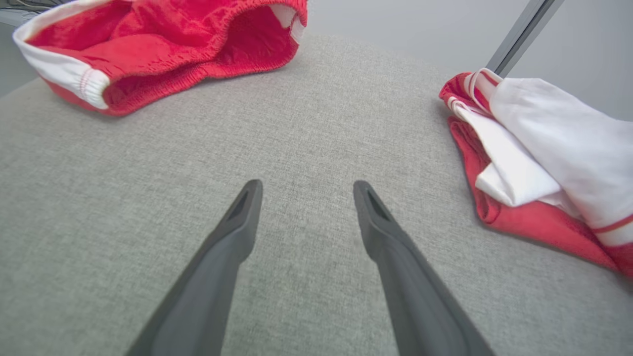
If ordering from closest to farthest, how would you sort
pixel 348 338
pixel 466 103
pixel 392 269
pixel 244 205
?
pixel 392 269 < pixel 244 205 < pixel 348 338 < pixel 466 103

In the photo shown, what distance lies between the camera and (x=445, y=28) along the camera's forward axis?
0.58 metres

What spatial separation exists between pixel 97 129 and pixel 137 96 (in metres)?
0.04

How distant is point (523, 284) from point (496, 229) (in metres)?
0.04

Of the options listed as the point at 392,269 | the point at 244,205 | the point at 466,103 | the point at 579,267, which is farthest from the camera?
the point at 466,103

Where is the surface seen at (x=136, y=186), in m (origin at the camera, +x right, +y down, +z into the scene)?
(-0.106, 0.009, 0.142)

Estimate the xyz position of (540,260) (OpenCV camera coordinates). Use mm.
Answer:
(143, 56, 149)

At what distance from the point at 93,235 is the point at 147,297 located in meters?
0.05

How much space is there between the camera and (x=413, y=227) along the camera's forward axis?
14.9cm

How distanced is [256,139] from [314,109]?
60 mm

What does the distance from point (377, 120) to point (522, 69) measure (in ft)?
2.16

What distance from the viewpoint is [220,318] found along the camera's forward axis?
0.06 metres

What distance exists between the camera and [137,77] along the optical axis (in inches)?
7.18

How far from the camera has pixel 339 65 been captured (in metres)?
0.27

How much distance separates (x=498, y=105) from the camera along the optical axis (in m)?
0.18

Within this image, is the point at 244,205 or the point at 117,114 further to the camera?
the point at 117,114

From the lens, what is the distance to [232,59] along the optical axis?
22.4 centimetres

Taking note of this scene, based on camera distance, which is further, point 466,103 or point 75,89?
point 466,103

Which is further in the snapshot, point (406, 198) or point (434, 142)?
point (434, 142)

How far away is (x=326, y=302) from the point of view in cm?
11.9

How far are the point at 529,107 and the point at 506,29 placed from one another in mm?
561

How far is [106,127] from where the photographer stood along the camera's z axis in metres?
0.17

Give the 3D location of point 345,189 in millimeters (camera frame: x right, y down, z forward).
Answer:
(20, 12, 159)
